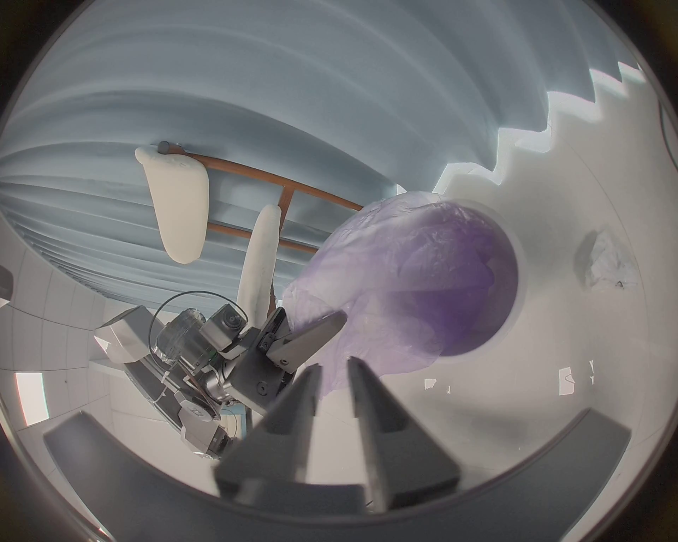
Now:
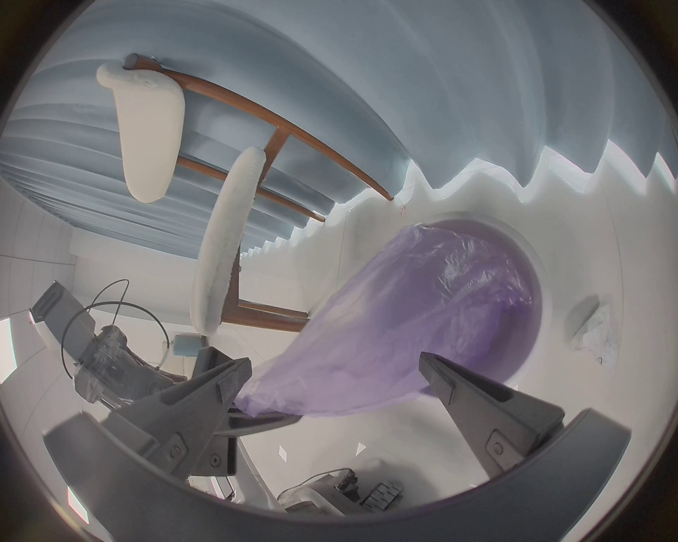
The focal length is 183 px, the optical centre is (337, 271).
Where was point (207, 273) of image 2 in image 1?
[252, 294]
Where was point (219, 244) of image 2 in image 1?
[259, 272]
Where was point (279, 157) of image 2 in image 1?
[290, 210]
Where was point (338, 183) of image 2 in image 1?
[342, 221]
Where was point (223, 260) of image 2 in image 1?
[263, 284]
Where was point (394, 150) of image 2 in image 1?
[380, 180]
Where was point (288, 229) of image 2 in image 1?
[308, 270]
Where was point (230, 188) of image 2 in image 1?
[258, 235]
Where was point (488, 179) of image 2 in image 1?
[465, 177]
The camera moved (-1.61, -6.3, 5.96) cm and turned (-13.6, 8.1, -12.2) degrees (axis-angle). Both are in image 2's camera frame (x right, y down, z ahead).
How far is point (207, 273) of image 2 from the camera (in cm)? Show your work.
Same point in image 1: (252, 294)
Lens distortion: too large to triangulate
Depth ≈ 19.8 cm
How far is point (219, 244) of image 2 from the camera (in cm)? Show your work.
Same point in image 1: (259, 272)
Lens distortion: too large to triangulate
Depth ≈ 20.4 cm
